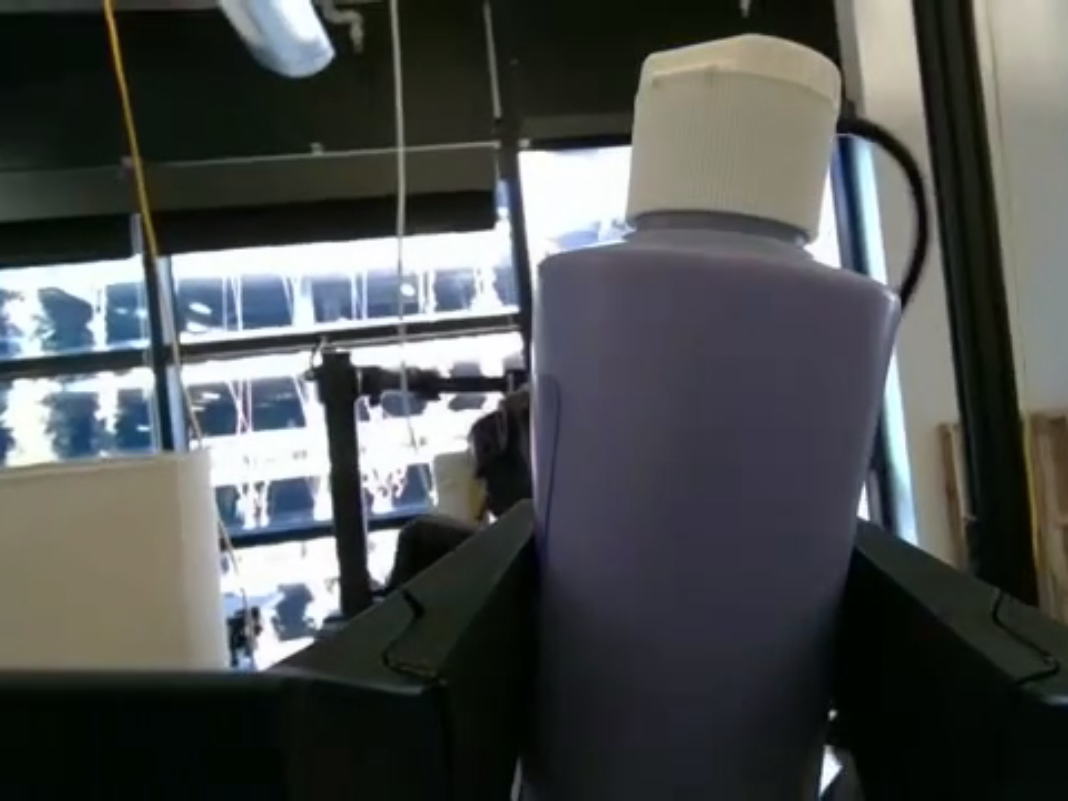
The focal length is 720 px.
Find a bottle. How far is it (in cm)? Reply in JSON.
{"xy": [699, 446], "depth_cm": 7.7}
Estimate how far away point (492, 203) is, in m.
3.163
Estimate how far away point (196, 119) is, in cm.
287.1
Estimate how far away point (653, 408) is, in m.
0.077
